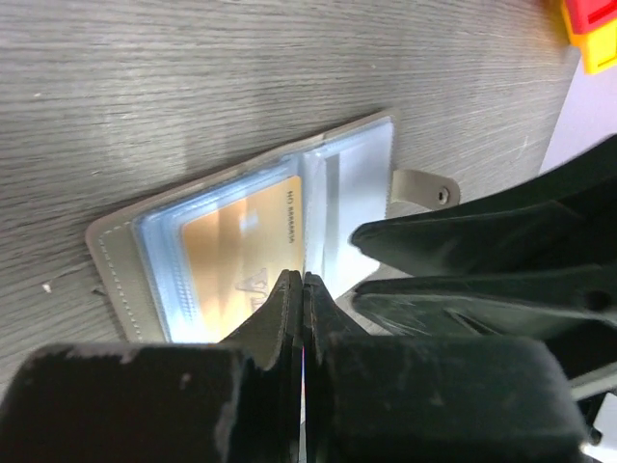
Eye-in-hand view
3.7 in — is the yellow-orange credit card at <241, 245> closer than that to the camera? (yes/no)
No.
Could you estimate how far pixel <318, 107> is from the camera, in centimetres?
16.3 cm.
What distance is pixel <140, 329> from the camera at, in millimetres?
135 mm.
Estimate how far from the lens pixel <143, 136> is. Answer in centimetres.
11.3 cm.
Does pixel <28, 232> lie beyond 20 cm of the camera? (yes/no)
No.
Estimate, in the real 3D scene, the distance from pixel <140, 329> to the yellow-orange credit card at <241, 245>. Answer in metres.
0.048 m.
